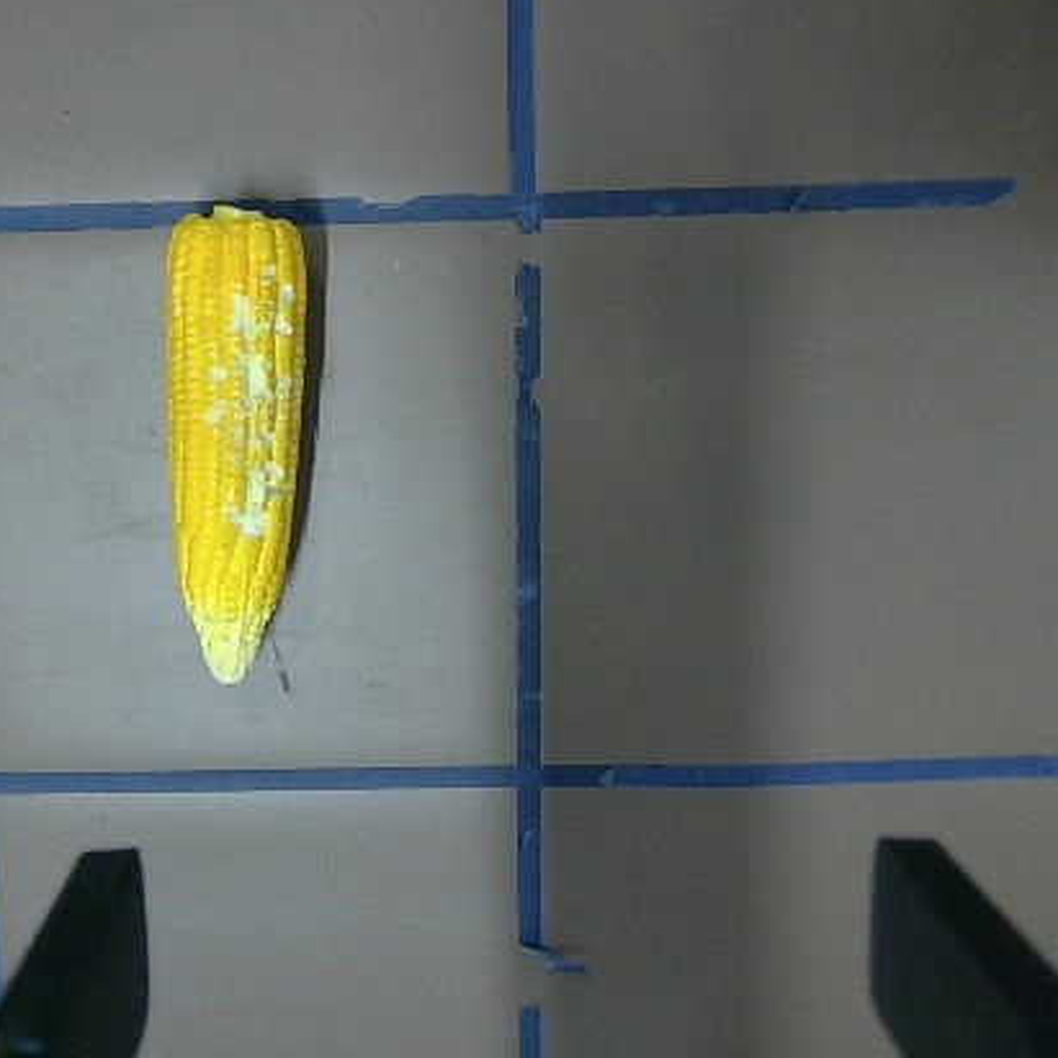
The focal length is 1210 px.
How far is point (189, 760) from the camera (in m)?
0.518
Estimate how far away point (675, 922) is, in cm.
53.1
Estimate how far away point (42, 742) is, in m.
0.517
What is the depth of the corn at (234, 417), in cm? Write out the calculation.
True size ≈ 18.3 cm
Opposite edges: (229, 683), (238, 209)
Apparent size = sqrt((238 - 229)^2 + (683 - 209)^2) = 474 px
Depth = focal length * true size / apparent size = 1210 * 18.3 / 474 = 46.7 cm
